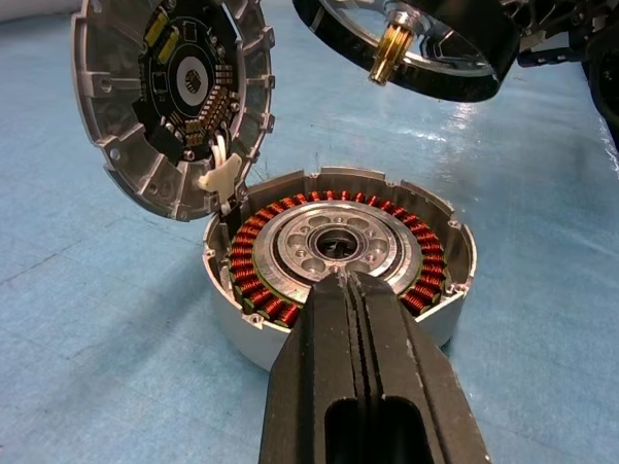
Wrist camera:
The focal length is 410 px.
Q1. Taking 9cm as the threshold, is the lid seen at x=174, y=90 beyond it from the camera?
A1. yes

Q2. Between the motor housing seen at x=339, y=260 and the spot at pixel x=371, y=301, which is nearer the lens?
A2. the spot at pixel x=371, y=301

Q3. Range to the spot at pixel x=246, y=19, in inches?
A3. 5.9in

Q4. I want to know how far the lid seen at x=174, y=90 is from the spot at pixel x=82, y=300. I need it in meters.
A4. 0.091m

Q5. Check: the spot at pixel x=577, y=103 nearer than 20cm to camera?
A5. no

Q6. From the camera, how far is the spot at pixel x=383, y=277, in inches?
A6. 5.3in

